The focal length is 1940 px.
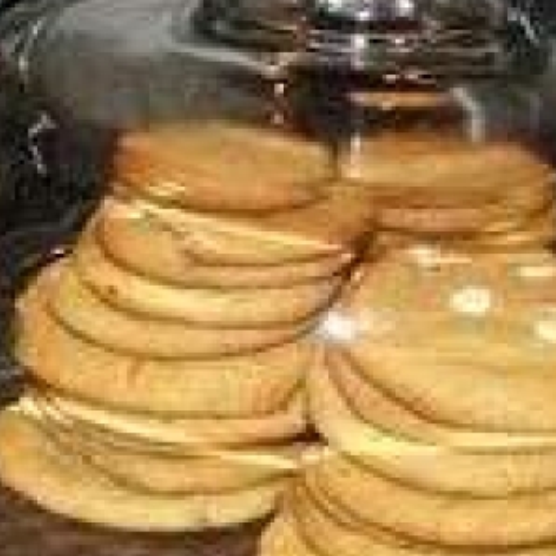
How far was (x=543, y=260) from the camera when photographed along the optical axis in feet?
2.16

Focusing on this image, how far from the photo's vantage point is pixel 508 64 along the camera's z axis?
2.18ft

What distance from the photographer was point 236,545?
61 centimetres

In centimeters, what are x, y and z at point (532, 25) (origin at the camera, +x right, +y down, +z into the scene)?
(9, -9, 70)

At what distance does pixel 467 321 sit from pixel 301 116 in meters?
0.09

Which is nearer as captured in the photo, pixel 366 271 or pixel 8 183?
pixel 366 271

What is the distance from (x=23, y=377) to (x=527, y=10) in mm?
228

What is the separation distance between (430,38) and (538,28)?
0.07 m

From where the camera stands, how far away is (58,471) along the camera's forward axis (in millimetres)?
633

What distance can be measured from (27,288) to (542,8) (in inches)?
8.7

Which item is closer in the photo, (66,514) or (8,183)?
(66,514)

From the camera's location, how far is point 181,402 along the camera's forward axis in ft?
1.98

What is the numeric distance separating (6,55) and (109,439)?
0.58 feet

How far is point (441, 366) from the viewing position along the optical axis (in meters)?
0.59

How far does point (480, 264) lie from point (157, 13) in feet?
0.52

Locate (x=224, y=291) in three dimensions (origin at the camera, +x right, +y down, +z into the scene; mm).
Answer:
(-17, 4, 612)

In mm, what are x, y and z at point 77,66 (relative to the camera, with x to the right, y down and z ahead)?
(-72, -76, 704)

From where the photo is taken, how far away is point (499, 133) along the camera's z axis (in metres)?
0.66

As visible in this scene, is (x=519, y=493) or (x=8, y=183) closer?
(x=519, y=493)

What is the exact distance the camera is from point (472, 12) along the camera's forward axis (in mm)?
669

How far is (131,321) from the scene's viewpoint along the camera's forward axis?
616 millimetres
